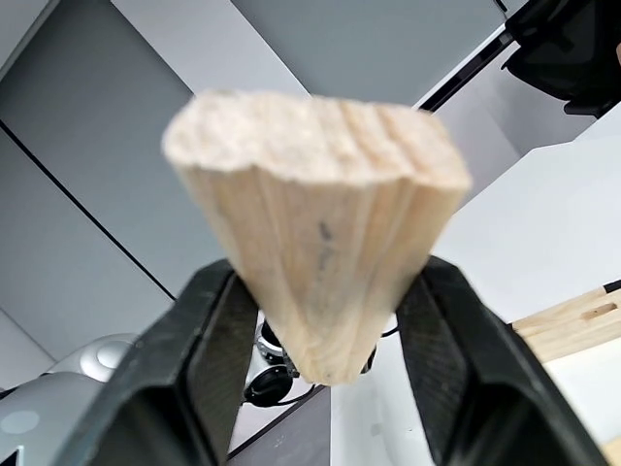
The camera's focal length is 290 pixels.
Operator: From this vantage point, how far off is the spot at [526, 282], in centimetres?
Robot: Roughly 40.4 centimetres.
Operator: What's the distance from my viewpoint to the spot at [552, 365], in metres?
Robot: Roughly 0.288 metres.
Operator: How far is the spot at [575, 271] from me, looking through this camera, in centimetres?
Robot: Roughly 35.9 centimetres.
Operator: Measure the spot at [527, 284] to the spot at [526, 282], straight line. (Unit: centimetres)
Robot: Roughly 0.6 centimetres.
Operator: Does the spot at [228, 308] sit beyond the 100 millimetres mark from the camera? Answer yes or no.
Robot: No.
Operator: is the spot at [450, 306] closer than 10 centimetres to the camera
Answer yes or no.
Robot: Yes.
